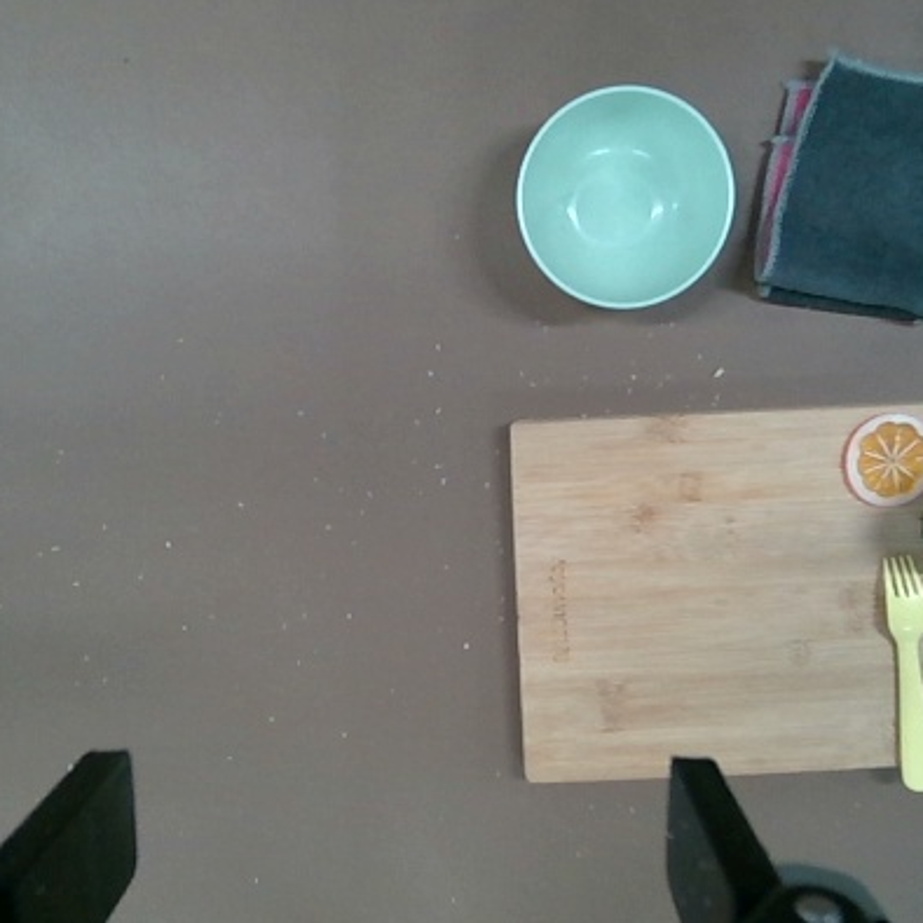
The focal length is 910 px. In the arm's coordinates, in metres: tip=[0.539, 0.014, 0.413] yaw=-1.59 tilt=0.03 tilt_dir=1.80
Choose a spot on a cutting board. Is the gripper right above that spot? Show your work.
Cutting board: at (701, 610)
Going straight down, the gripper lands at: (463, 462)
Offset right in the image: about 0.150 m
Offset up in the image: about -0.093 m
Image right, in the arm's axes = (cos(yaw), sin(yaw)) = (cos(-1.59), sin(-1.59)) = (-0.019, -1.000)
Image up, in the arm's axes = (-sin(yaw), cos(yaw)) = (1.000, -0.019)
Move = offset right * image right + offset up * image up = 0.150 * (-0.019, -1.000) + (-0.093) * (1.000, -0.019) = (-0.096, -0.148) m
Target = tip + move = (0.539, 0.014) + (-0.096, -0.148) = (0.443, -0.134) m
Distance to move = sqrt((-0.096)^2 + (-0.148)^2) = 0.176 m
Lined up (within 0.02 m)? 0.176 >= 0.02, so no
